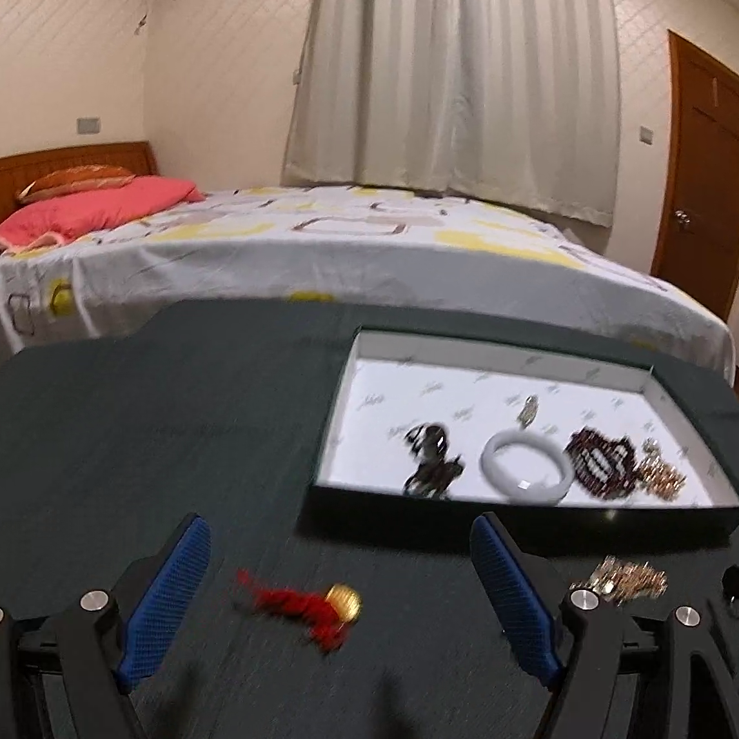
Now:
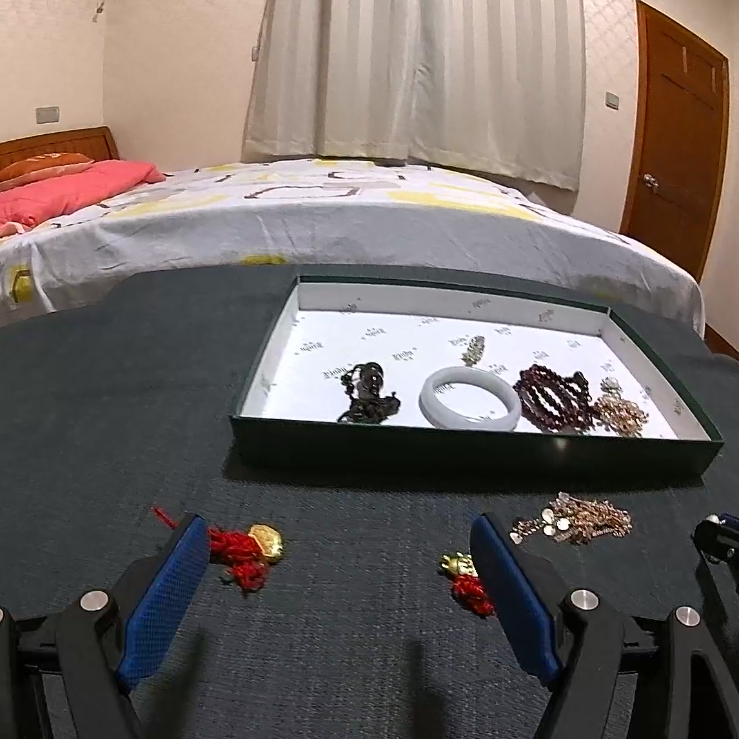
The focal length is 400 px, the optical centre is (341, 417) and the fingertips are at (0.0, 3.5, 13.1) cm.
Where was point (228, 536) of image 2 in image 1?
[307, 598]
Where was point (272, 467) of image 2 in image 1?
[343, 530]
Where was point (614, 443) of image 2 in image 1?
[655, 512]
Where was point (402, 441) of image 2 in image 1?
[467, 509]
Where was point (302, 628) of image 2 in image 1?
[376, 685]
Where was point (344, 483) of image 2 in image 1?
[412, 548]
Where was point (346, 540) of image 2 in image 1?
[416, 605]
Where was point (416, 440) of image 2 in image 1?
[480, 507]
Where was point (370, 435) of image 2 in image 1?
[438, 502]
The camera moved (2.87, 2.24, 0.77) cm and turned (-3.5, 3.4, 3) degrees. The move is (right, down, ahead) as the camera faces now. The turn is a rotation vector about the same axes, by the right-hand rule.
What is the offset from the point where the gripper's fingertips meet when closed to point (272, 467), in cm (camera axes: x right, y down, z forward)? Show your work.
In image 1: (343, 530)
Lens distortion: small
Without the rotation = (343, 530) rotated by (3.5, -3.4, -3) degrees = (325, 504)
Disparity in x = 325 − 272 = 53 px
Pixels from centre = 325 − 341 = -16 px
Depth = (focal length × move right − pixels from centre × move ahead) ÷ disparity = (400 × 2.87 − (-16) × 0.77) ÷ 53 = (1148 − (-12.32)) ÷ 53 = 1160.32 ÷ 53 = 21.9 cm
Right of the camera = (x − centre x) × depth ÷ focal length = (272 − 341) × 21.9 ÷ 400 = -3.8 cm
Down from the camera = (y − centre y) × depth ÷ focal length = (467 − 417) × 21.9 ÷ 400 = 2.7 cm
Offset = (right, down, depth) − fingertips = (-3.8, 2.7, 21.9) − (0.0, 3.5, 13.1) = (-3.8, -0.8, 8.8) cm
Between the fingers? no
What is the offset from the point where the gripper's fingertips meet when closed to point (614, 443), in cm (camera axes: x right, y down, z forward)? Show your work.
In image 1: (655, 512)
Lens distortion: too large to triangulate
Depth ≈ 18.6 cm
Right of the camera ≈ 15.4 cm
Down from the camera ≈ 1.5 cm
Offset = (right, down, depth) − fingertips = (15.4, 1.5, 18.6) − (0.0, 3.5, 13.1) = (15.4, -2.0, 5.5) cm
Between the fingers? no
